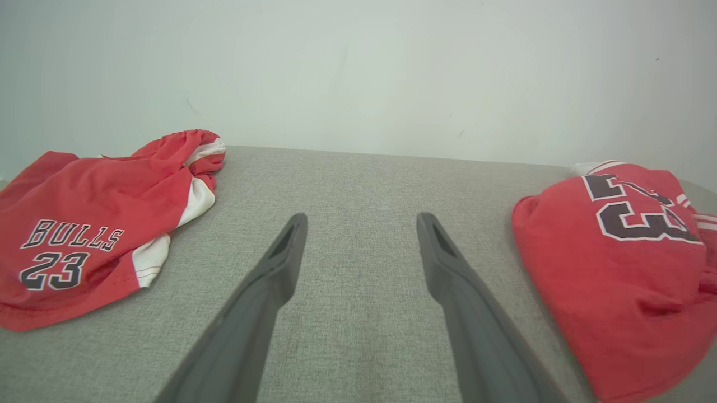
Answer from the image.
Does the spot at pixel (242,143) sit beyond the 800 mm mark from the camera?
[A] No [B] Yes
A
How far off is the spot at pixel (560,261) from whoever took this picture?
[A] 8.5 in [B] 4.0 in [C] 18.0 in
A
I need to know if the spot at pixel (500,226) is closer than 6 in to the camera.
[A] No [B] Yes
A
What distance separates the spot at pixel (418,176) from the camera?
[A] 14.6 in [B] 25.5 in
A
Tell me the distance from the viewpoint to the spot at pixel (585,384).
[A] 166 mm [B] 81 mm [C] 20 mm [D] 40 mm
A
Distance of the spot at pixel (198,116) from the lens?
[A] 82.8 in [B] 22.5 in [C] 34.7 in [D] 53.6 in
B
